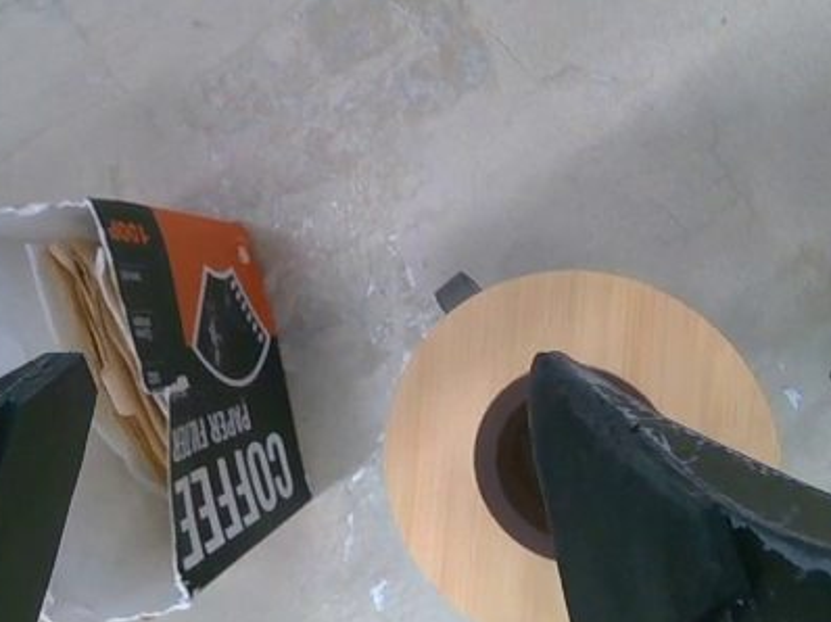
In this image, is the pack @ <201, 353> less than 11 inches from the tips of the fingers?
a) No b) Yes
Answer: b) Yes
